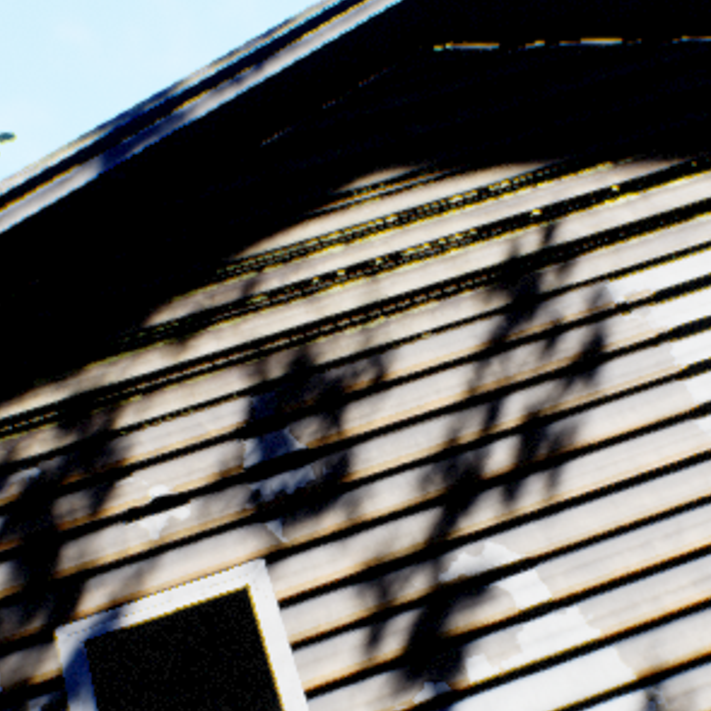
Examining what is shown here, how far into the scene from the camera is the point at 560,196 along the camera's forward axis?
482 centimetres

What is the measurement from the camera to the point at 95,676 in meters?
6.43

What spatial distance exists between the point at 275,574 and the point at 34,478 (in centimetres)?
140

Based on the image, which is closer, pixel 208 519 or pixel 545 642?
pixel 545 642

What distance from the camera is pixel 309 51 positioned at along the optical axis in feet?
15.9

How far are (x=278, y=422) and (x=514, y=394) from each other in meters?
1.27

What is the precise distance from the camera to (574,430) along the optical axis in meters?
3.96

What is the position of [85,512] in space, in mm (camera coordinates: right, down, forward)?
(-1377, 811, 3913)

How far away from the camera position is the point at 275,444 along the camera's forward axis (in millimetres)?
4044

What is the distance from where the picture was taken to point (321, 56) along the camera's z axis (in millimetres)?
4910

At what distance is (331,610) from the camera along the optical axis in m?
3.53

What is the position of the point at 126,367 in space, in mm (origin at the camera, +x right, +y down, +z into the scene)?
(-1265, 90, 4376)

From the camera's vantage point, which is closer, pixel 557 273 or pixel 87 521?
pixel 87 521

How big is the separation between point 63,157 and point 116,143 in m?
0.30

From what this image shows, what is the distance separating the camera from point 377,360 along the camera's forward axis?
4.28 metres

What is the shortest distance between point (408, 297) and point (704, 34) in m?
2.84

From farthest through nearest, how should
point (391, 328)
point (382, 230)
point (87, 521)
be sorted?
1. point (382, 230)
2. point (391, 328)
3. point (87, 521)

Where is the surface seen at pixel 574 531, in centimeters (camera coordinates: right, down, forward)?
(108, 87, 366)

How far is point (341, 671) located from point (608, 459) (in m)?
1.71

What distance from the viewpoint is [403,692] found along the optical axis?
3.30 meters

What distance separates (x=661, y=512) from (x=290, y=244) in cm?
259

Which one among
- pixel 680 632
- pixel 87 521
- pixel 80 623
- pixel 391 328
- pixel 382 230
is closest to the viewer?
pixel 680 632

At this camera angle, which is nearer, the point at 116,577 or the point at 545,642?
the point at 545,642
